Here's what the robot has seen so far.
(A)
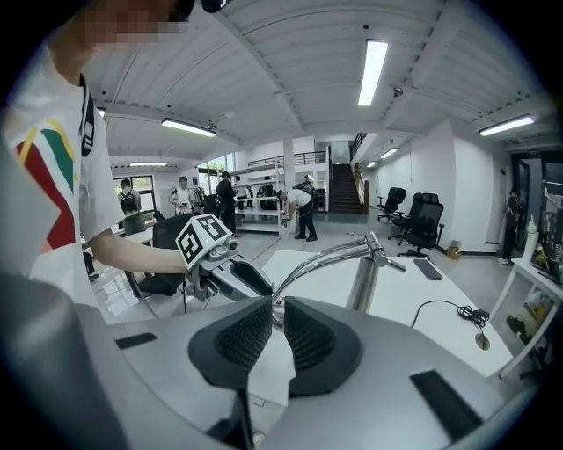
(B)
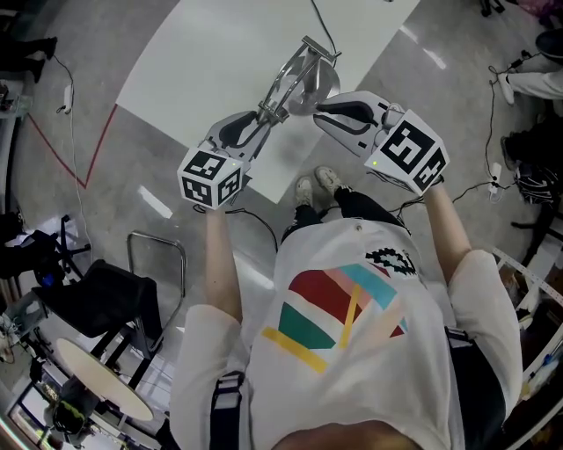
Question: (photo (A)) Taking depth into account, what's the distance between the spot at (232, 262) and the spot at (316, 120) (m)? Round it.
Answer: 3.8 metres

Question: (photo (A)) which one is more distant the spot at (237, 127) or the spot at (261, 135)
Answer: The spot at (261, 135)

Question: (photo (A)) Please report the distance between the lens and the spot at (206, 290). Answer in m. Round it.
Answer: 0.2 metres

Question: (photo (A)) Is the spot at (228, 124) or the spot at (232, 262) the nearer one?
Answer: The spot at (232, 262)

